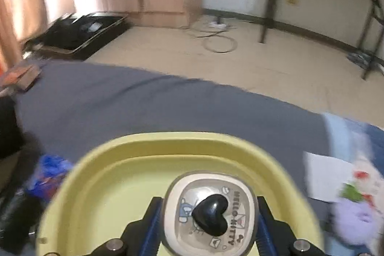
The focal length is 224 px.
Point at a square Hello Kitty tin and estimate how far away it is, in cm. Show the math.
Location: (210, 218)
Edge pixels: (162, 217), (256, 218)
Apparent size = sqrt((256 - 162)^2 + (218 - 217)^2) = 94 px
Physical size: about 4.3 cm
Depth = focal length * physical size / apparent size = 224 * 4.3 / 94 = 10.2 cm
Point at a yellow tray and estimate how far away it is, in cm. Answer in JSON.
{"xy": [92, 190], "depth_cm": 21.9}
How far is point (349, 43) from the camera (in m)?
1.70
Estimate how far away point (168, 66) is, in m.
1.30
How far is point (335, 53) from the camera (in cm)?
167.2
